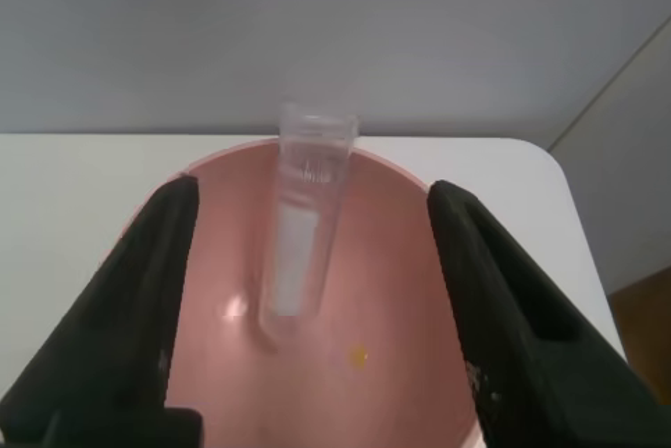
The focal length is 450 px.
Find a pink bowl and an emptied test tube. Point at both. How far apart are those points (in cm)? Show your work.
Pink bowl: pixel (359, 391), depth ≈ 21.4 cm
Emptied test tube: pixel (313, 217), depth ≈ 21.5 cm
Difference across the image ≈ 8.6 cm
Depth difference = 21.5 − 21.4 = 0.1 cm
Total distance = √(difference across the image² + depth difference²) = √(8.6² + 0.1²) = 8.6 cm
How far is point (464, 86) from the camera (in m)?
0.264
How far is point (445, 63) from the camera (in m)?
0.248
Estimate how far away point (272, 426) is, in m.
0.213
